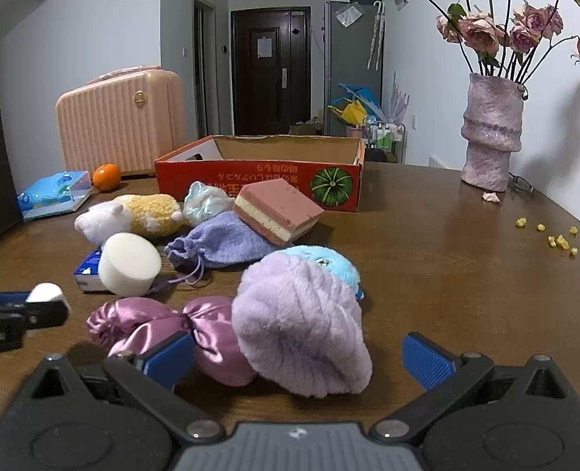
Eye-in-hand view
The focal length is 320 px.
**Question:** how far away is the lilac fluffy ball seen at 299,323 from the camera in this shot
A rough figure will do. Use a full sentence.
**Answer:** The lilac fluffy ball seen at 299,323 sits 148 millimeters from the camera.

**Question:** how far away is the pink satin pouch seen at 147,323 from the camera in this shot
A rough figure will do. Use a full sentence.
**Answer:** The pink satin pouch seen at 147,323 sits 166 millimeters from the camera.

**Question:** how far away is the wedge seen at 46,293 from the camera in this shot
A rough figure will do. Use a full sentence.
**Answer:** The wedge seen at 46,293 sits 184 millimeters from the camera.

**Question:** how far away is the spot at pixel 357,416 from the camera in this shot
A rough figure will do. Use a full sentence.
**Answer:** The spot at pixel 357,416 sits 177 millimeters from the camera.

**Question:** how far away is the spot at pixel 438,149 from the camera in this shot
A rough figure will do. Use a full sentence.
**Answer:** The spot at pixel 438,149 sits 1421 millimeters from the camera.

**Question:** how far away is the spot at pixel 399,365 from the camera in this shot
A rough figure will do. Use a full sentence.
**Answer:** The spot at pixel 399,365 sits 213 millimeters from the camera.

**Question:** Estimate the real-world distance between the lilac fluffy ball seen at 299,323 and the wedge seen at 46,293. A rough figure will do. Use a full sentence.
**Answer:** The distance of the lilac fluffy ball seen at 299,323 from the wedge seen at 46,293 is about 187 millimeters.

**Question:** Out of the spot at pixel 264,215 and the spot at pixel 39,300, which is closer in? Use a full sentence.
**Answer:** Weighing the spot at pixel 264,215 against the spot at pixel 39,300 for camera distance, the nearer is the spot at pixel 39,300.

